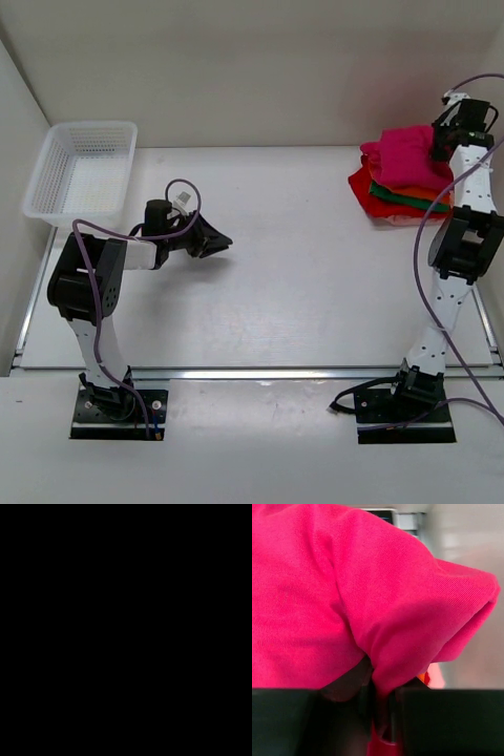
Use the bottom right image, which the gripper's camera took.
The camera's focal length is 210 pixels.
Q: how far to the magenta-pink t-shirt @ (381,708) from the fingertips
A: The gap between the jaw tips and the magenta-pink t-shirt @ (381,708) is about 5.8cm.
